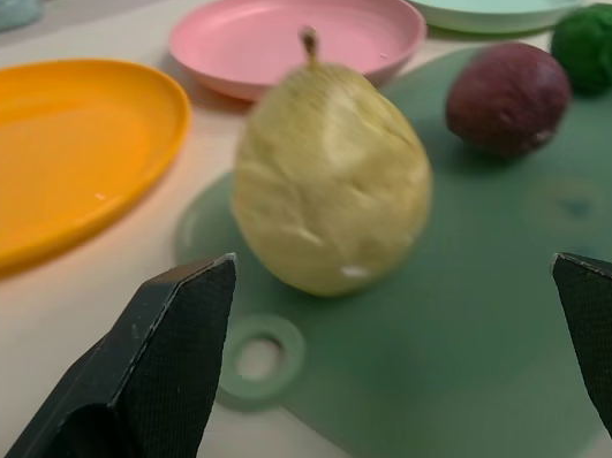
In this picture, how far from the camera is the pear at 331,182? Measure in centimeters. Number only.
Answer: 14
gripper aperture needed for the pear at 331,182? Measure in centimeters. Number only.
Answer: 7
